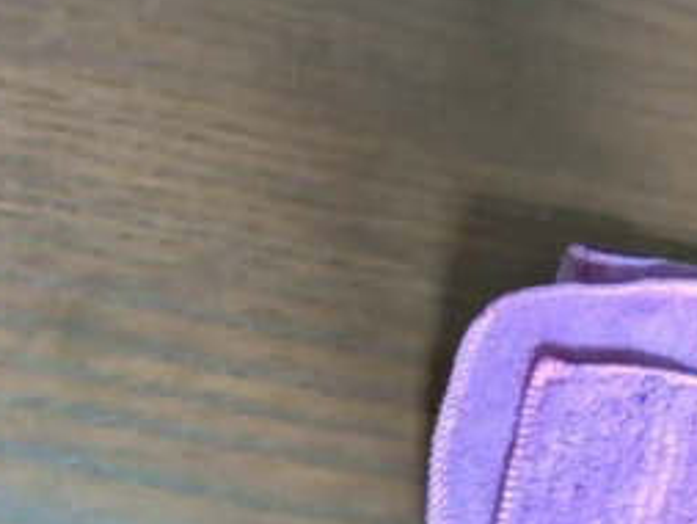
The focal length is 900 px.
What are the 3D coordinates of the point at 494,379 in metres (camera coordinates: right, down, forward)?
(0.039, 0.031, 0.233)

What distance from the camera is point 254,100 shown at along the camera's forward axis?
271 millimetres

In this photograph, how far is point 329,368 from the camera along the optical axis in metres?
0.259

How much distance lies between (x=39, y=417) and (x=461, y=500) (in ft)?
0.363

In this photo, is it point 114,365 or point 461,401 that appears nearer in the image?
point 461,401

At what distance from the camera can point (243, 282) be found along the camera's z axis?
0.261 metres

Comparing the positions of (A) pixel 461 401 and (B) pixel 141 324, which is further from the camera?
(B) pixel 141 324

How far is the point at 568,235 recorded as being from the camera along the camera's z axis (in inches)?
10.88

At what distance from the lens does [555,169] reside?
0.919ft

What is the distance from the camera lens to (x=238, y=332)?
258 mm

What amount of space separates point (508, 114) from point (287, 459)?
0.408 ft

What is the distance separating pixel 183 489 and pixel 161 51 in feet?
0.402

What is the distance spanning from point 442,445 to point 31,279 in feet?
0.381

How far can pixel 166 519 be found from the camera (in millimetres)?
247

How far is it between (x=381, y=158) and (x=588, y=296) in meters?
0.076

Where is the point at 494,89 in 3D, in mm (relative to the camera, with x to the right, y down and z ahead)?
(47, -55, 282)

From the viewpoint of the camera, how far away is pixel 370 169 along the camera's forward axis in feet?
0.891

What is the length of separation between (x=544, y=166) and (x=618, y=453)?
94 millimetres

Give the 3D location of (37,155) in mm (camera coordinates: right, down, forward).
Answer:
(-81, -28, 260)

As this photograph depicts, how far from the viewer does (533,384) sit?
23.6 cm

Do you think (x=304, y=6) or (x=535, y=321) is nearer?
(x=535, y=321)

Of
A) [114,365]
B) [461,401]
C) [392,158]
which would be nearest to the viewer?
[461,401]

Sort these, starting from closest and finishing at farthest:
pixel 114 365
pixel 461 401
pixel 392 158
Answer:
pixel 461 401, pixel 114 365, pixel 392 158
